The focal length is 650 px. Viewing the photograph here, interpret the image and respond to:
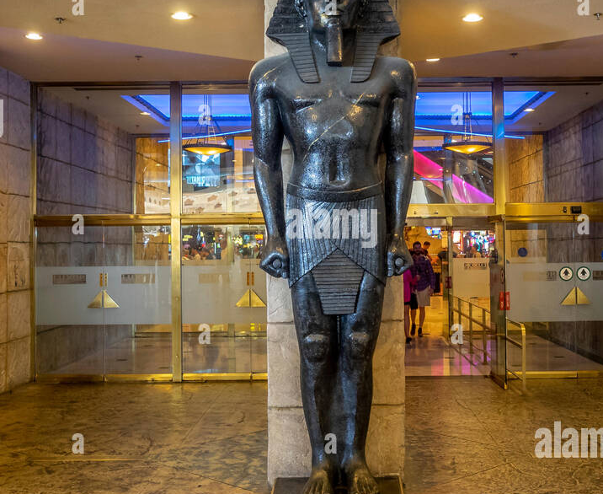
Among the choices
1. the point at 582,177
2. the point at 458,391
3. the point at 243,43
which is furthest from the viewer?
the point at 582,177

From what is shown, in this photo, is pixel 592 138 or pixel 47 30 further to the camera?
pixel 592 138

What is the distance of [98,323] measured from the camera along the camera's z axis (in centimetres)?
746

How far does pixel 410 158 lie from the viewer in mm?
3461

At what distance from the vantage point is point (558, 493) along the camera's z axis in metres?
3.68

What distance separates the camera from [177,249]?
7.44 metres

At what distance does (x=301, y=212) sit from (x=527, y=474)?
7.40 feet

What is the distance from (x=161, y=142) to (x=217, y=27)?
3257mm

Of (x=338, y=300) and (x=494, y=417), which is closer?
(x=338, y=300)

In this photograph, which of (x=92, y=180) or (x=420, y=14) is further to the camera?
(x=92, y=180)

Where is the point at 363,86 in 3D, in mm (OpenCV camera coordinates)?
(317, -814, 3337)

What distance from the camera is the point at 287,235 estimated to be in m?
3.42

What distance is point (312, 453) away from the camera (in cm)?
343

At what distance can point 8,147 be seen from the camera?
23.4 feet

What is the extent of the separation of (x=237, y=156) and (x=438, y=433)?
4014 mm

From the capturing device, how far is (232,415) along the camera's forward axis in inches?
226

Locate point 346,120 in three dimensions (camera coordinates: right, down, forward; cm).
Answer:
(23, -63, 327)

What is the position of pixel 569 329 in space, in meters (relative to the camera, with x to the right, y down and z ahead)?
(3.04, 0.93, 7.25)

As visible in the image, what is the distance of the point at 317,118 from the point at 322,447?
5.57ft

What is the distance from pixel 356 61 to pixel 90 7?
2006 millimetres

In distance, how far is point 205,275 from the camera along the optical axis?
7.42 metres

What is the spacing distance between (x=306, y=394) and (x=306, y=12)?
1998mm

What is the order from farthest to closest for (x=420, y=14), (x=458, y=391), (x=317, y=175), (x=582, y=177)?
(x=582, y=177) > (x=458, y=391) > (x=420, y=14) > (x=317, y=175)
